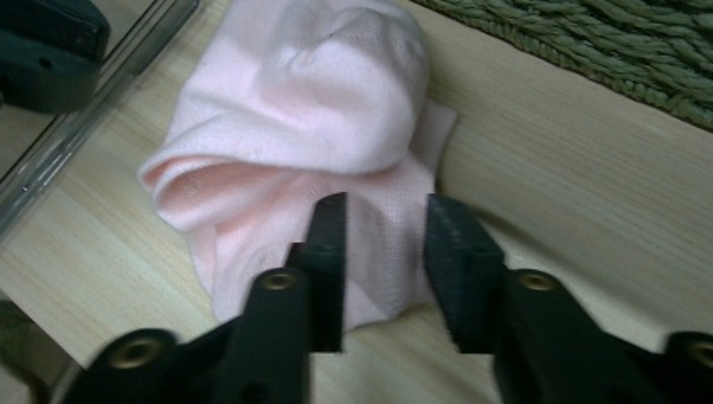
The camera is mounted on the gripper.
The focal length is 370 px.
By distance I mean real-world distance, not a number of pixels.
Prompt: Now find how far point [295, 191] is from point [587, 64].
Response: 3.9 inches.

Prompt: How far apart, point to point, are point [542, 113] and point [654, 105]?
Response: 1.3 inches.

Prompt: Of point [115, 74] and point [542, 113], which one is farther from the camera?
Response: Point [115, 74].

Prompt: Please tell me the depth of point [654, 105] as seen from the camera.
Response: 4.6 inches.

Prompt: What's the distance from my viewpoint to point [295, 191]?
Response: 3.9 inches.

